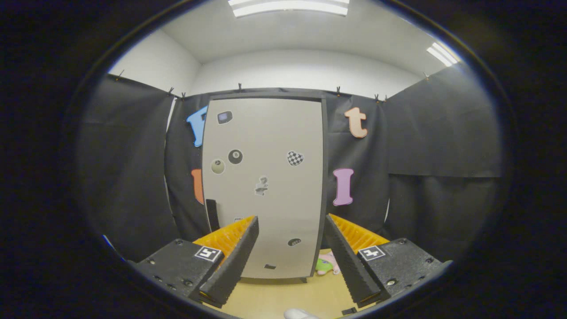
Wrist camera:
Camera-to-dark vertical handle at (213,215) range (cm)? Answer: 36.5
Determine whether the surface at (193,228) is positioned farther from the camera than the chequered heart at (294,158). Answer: yes
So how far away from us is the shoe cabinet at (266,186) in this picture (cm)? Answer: 39.7
